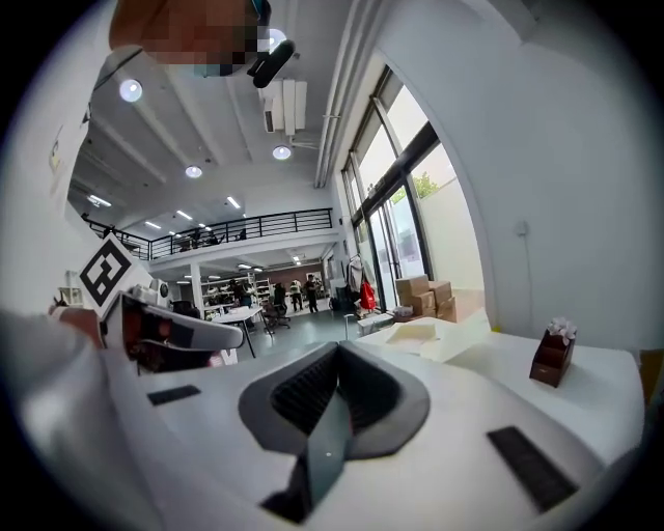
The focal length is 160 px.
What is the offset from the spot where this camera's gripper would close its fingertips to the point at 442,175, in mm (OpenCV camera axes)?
(1284, -1117, 1424)

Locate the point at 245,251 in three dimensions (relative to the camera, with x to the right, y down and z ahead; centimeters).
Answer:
(-311.1, -42.1, 489.1)

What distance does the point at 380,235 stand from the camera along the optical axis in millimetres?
3260

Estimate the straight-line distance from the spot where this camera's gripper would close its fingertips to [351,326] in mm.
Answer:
3281

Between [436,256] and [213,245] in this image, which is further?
[213,245]

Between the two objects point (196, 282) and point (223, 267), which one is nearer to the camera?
point (196, 282)

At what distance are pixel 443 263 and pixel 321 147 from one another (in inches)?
175.14

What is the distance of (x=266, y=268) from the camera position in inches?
244.77

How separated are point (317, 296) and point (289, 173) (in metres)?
4.978

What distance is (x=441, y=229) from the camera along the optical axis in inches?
68.31

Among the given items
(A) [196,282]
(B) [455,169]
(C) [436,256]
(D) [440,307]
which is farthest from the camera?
(A) [196,282]

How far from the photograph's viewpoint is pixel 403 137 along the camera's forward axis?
6.505 feet

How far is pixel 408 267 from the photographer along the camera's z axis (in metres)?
2.491

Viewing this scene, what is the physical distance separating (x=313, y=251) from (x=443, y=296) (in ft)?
17.020

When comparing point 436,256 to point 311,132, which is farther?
point 311,132

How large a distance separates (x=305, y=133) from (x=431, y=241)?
15.397ft

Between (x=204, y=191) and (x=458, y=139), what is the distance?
7.284 meters

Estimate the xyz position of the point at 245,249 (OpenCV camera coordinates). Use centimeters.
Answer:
(-311.3, -49.3, 489.3)

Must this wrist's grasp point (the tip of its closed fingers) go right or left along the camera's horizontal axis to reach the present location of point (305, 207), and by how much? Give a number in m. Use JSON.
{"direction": "left", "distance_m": 1.157}

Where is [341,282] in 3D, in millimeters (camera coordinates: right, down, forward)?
(172, 611, 5042)

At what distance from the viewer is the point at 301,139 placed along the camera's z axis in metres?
3.971

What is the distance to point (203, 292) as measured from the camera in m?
4.597

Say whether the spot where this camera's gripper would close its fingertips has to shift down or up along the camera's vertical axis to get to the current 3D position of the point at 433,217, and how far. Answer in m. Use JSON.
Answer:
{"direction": "up", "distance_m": 0.669}

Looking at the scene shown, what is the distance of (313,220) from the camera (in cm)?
563.0

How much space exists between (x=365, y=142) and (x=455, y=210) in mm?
3069

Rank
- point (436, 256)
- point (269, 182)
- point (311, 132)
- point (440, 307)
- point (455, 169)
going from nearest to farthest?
point (455, 169)
point (440, 307)
point (436, 256)
point (311, 132)
point (269, 182)

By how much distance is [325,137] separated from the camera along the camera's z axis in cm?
351.8
